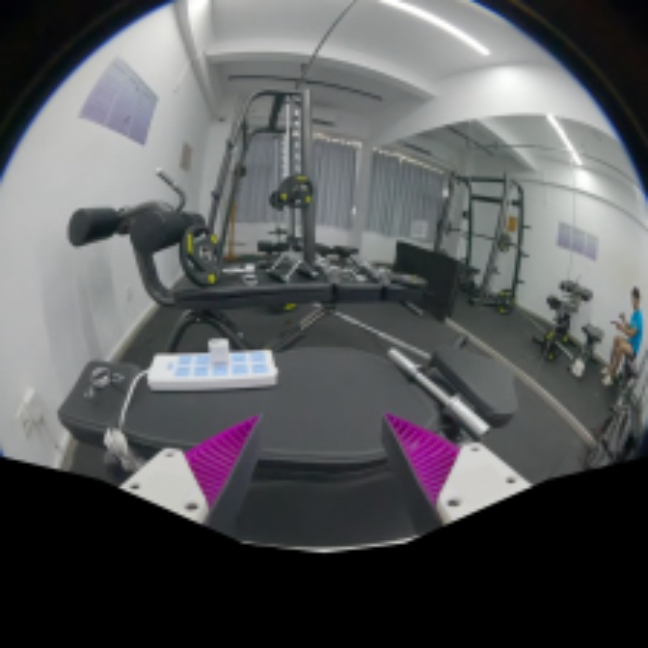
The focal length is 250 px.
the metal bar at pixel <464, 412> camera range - 0.53 m.
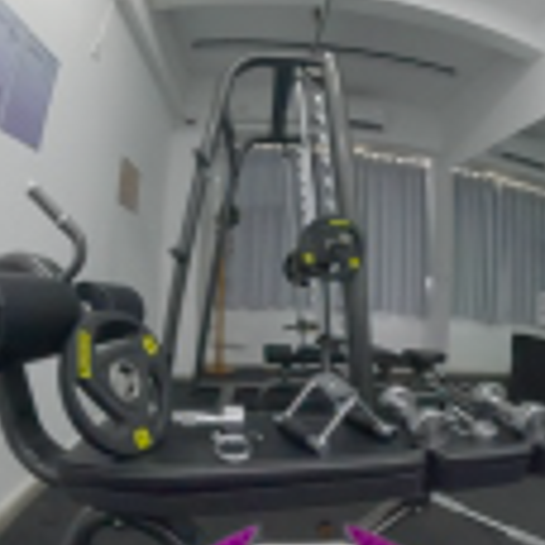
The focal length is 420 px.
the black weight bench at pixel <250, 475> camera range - 0.59 m.
